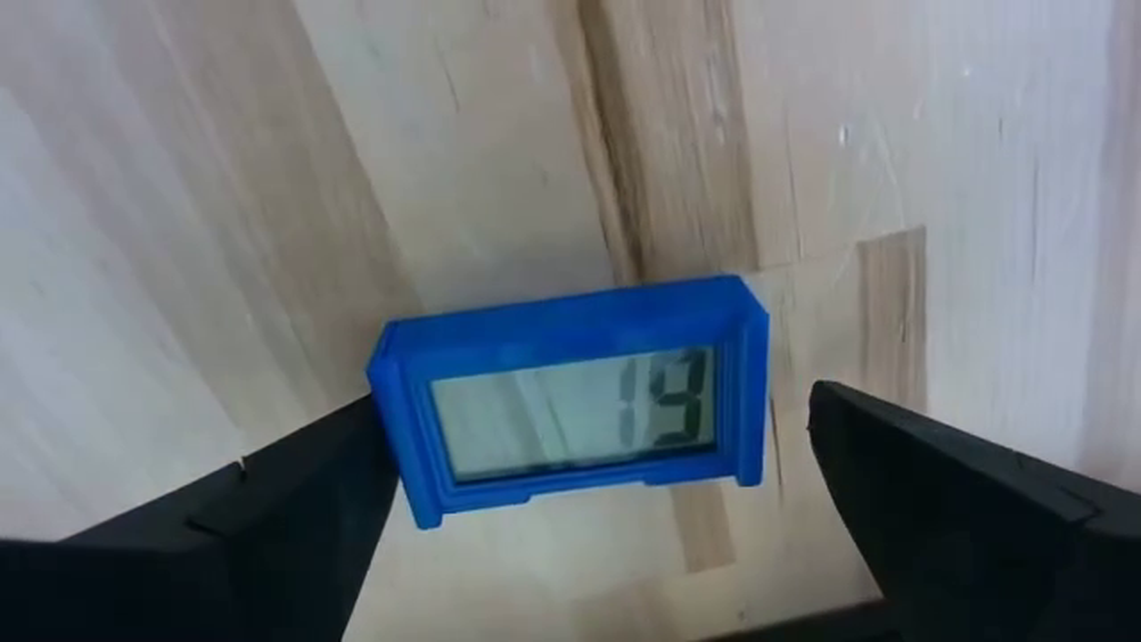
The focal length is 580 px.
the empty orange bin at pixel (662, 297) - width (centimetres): Not in view.
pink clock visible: False.
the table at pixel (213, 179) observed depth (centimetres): 9
